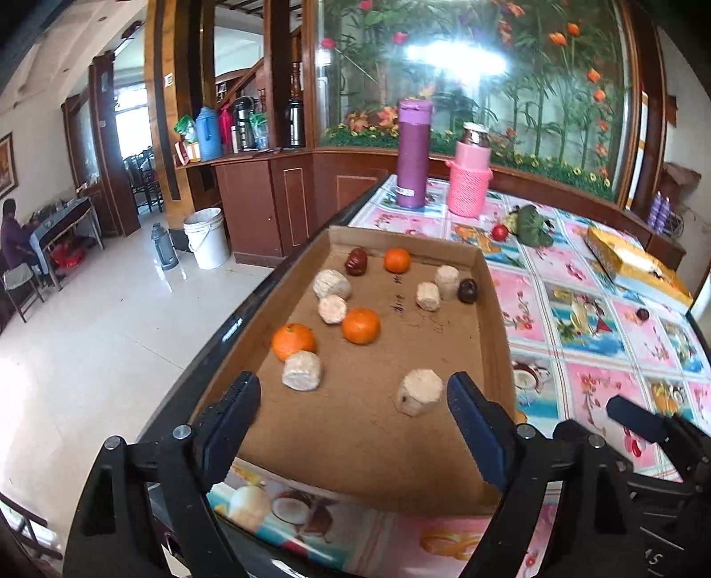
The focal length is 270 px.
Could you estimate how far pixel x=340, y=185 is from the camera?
approximately 142.7 centimetres
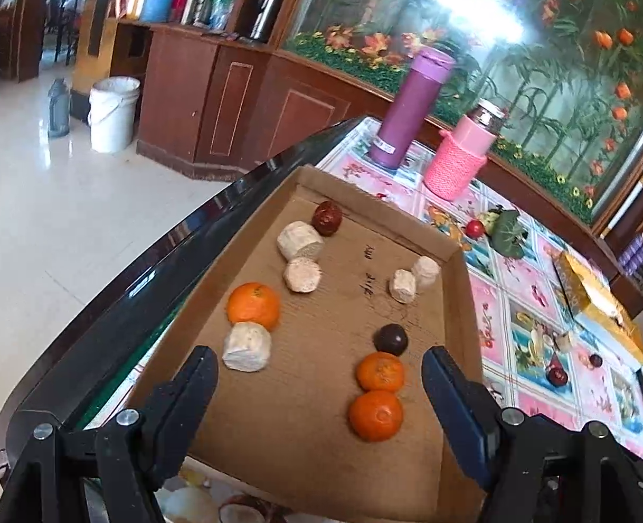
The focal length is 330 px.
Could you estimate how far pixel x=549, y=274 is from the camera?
approximately 52.1 centimetres
